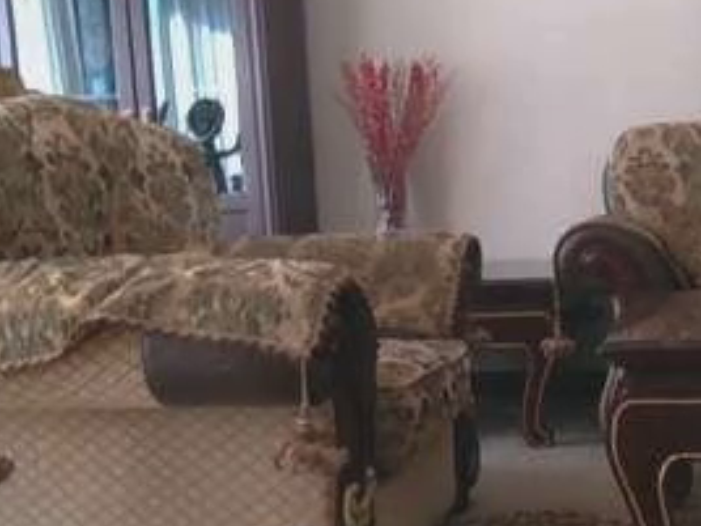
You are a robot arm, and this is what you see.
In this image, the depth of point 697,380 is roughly 161cm.
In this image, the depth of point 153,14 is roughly 378cm.
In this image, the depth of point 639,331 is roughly 173cm.
